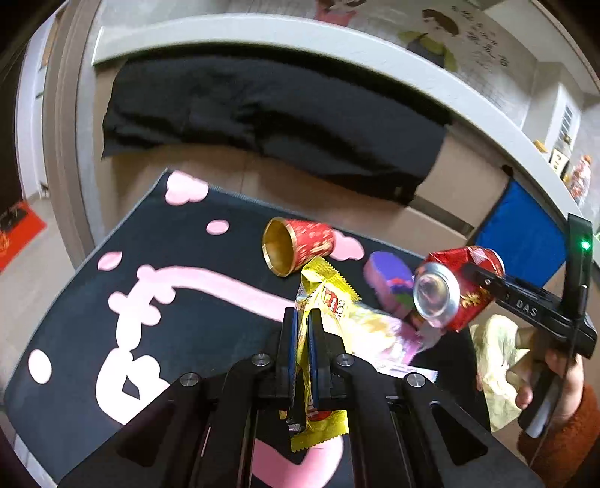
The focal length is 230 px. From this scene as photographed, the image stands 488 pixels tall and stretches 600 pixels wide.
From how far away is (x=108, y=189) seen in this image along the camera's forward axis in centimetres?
46.3

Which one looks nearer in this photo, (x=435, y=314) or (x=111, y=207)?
(x=435, y=314)

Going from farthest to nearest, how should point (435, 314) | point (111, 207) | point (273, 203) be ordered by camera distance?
1. point (111, 207)
2. point (273, 203)
3. point (435, 314)

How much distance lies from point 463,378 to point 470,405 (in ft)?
0.154

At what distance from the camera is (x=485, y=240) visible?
1.129 ft

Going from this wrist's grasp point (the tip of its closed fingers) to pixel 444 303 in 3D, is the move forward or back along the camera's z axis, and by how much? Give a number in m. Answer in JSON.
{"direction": "forward", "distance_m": 0.054}

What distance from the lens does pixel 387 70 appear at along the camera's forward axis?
8.89 inches

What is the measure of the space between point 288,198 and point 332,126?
0.524 ft

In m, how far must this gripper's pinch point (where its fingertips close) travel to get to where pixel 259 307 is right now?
0.139

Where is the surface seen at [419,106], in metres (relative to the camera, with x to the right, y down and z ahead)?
(0.179, -0.222, 0.263)

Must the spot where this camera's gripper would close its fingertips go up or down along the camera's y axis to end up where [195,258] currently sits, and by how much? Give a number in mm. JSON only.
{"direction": "up", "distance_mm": 29}

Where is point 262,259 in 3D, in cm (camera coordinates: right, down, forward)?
(-5.2, 0.8, 31.5)

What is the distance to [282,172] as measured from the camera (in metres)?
0.376

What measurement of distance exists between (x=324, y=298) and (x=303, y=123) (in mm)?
250

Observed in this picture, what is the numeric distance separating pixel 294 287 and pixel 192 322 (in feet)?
0.442

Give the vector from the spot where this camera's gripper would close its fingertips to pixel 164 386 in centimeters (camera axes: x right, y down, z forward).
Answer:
(-12.5, 8.7, 2.9)

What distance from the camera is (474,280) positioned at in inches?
7.27

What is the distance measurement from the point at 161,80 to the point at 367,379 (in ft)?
1.621

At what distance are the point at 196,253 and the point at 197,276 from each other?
0.137 feet

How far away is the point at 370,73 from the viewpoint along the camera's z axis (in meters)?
0.246

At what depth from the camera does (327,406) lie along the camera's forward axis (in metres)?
0.064

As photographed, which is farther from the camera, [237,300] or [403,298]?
[403,298]

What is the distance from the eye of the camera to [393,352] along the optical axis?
23.8 centimetres

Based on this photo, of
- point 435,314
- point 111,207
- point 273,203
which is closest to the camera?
point 435,314

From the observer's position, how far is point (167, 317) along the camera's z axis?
0.212m

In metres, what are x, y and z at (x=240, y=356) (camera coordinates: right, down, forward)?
(-0.060, 0.102, 0.208)

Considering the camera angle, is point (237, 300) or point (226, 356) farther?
point (237, 300)
